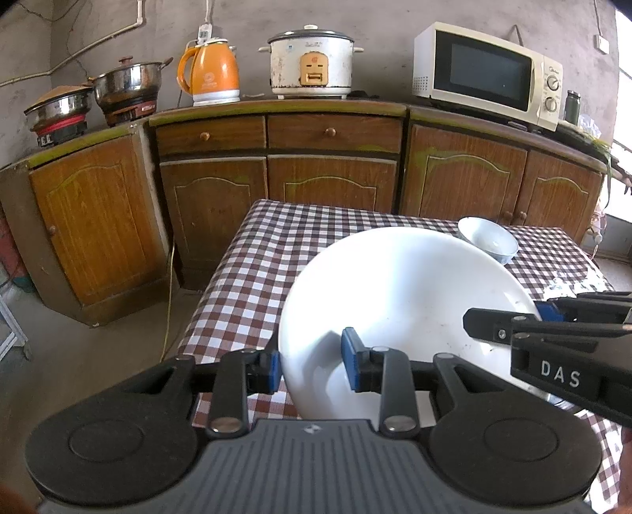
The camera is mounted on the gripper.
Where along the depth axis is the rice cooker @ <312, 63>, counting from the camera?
Approximately 69.7 centimetres.
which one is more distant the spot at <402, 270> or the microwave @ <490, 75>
The microwave @ <490, 75>.
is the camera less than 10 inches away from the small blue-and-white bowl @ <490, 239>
No.
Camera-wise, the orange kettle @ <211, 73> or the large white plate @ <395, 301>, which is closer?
The large white plate.
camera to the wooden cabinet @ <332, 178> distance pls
Approximately 80.0 centimetres.
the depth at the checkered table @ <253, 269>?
Approximately 47.7 centimetres.
